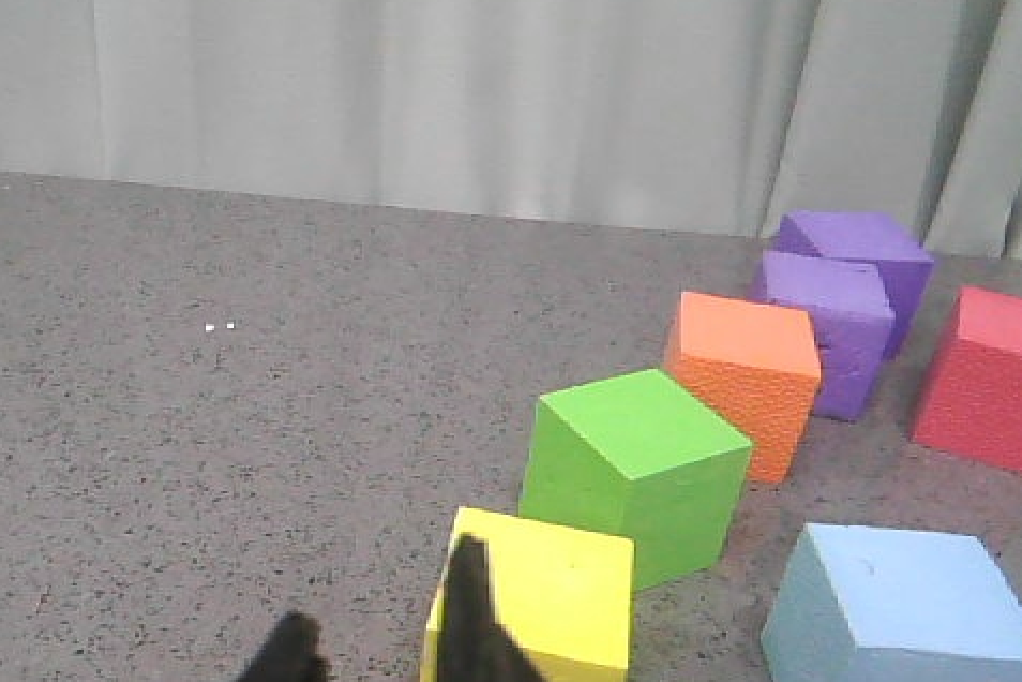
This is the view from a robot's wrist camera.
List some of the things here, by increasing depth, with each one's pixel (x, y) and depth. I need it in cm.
1. green cube: [639, 457], 38.6 cm
2. orange cube: [757, 365], 45.0 cm
3. purple cube: [849, 309], 49.9 cm
4. purple cube: [905, 267], 54.8 cm

